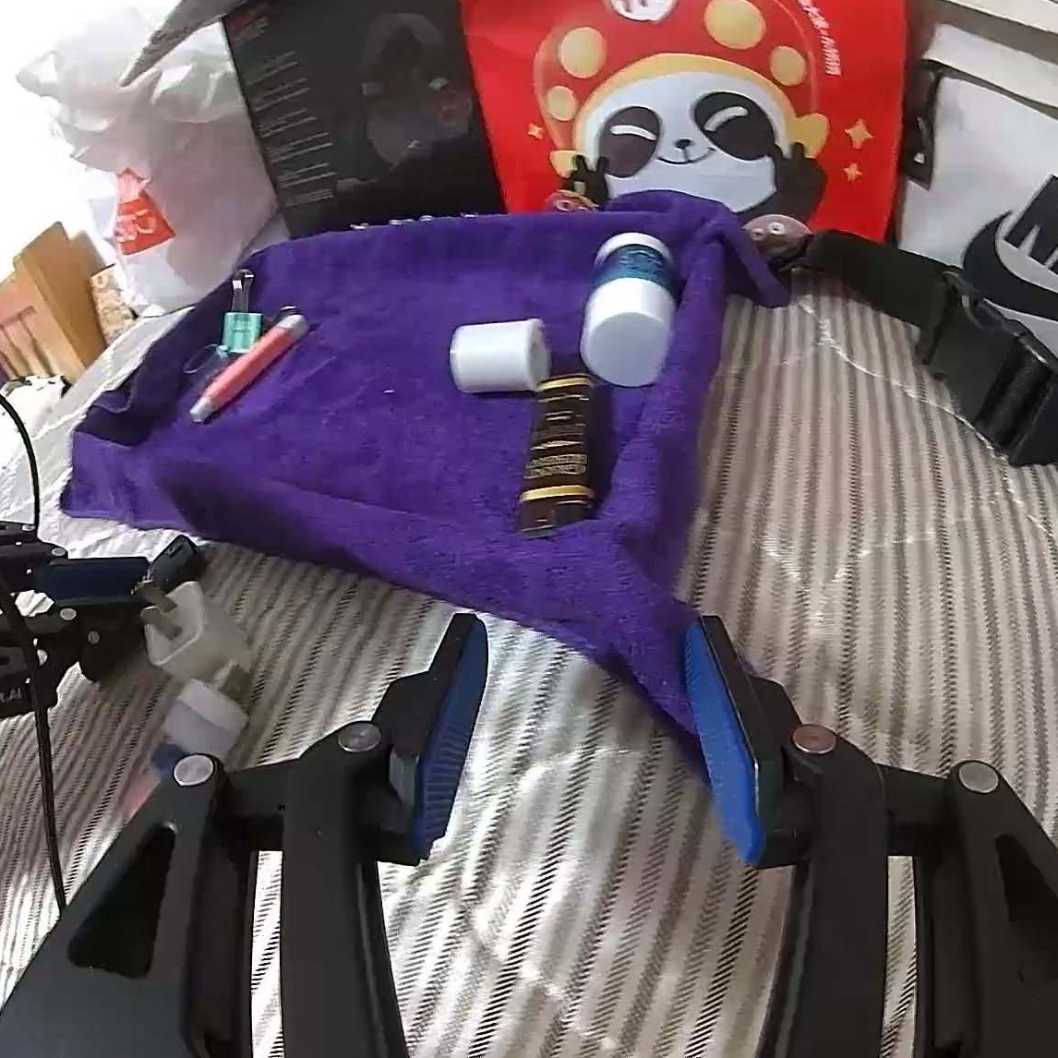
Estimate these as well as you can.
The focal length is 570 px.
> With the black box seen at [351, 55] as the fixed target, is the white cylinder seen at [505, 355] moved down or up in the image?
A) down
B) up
B) up
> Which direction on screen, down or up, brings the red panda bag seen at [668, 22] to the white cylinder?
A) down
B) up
A) down
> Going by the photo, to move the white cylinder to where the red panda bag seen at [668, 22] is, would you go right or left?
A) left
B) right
B) right
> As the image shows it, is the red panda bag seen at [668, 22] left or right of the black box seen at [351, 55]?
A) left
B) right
B) right
